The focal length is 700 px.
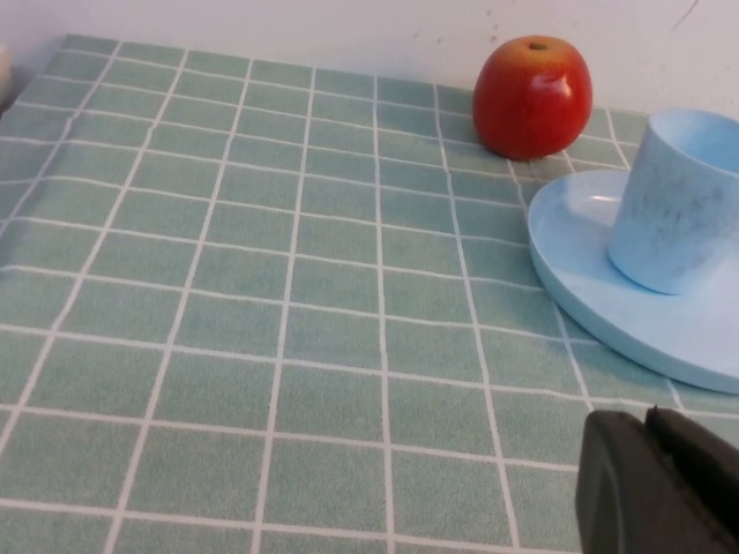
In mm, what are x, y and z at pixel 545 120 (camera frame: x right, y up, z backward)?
(116, 110, -473)

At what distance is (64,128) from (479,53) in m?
0.321

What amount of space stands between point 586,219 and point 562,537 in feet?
0.756

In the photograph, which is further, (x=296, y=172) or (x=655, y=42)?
(x=655, y=42)

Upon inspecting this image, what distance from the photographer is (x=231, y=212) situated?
396 millimetres

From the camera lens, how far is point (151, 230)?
371mm

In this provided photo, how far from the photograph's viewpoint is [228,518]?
0.253m

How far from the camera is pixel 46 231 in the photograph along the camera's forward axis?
0.355m

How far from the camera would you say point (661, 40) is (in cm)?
57.2

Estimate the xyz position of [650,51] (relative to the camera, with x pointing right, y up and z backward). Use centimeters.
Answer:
(22.7, 19.0, -57.8)

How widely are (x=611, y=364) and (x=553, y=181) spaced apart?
0.141 metres

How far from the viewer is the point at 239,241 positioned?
1.236ft

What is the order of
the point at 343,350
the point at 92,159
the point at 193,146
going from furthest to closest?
the point at 193,146
the point at 92,159
the point at 343,350

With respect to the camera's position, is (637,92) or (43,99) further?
(637,92)

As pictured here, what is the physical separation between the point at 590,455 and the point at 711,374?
26.6 cm

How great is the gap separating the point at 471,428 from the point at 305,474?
77mm

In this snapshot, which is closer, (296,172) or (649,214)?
(649,214)

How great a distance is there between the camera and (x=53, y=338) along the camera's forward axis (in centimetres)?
30.2

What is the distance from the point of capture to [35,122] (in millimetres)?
438

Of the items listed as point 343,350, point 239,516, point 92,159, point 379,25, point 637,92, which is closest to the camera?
point 239,516

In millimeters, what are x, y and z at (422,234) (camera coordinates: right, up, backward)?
(29, 29, -412)

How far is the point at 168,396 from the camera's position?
0.947ft

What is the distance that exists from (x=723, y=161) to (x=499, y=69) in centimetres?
15.3
